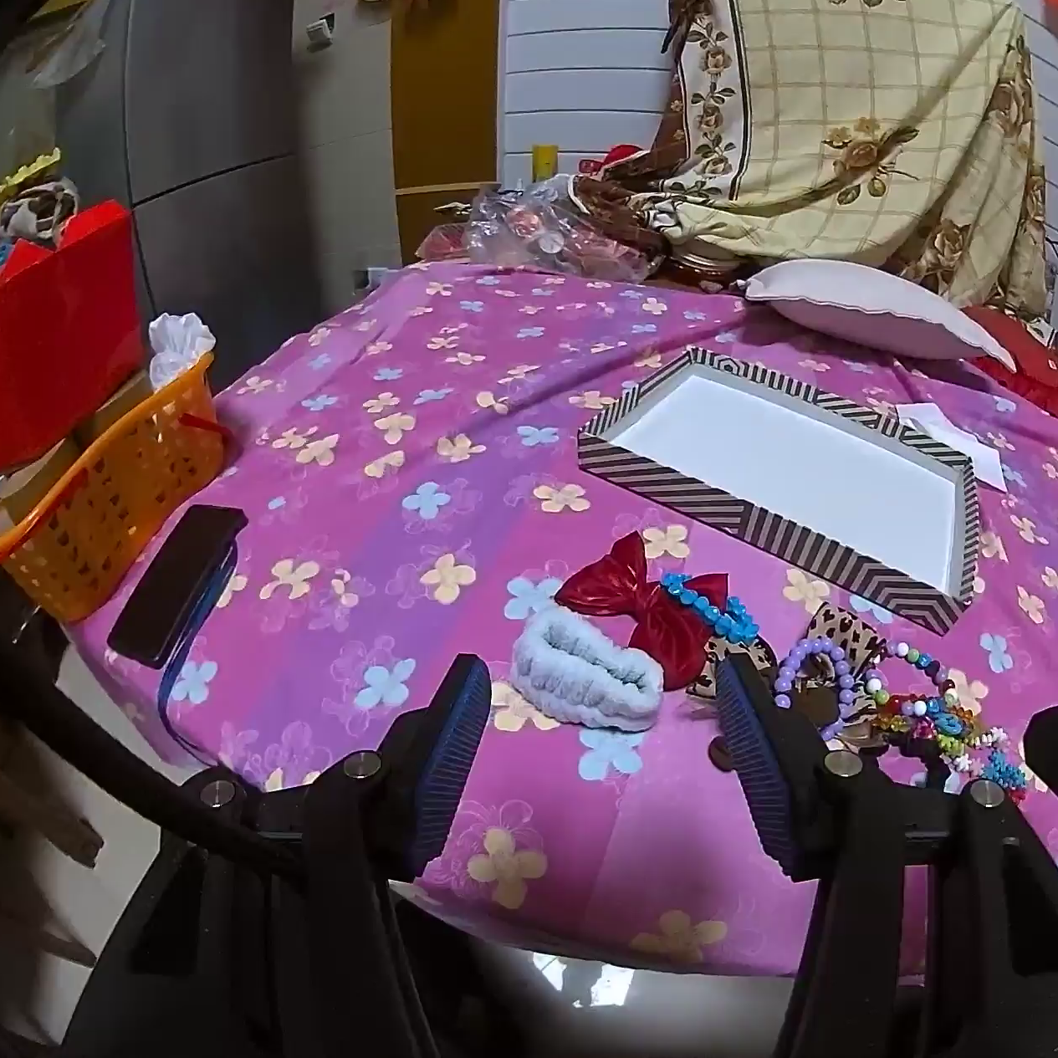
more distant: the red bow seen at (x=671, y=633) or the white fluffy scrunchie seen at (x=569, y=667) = The red bow.
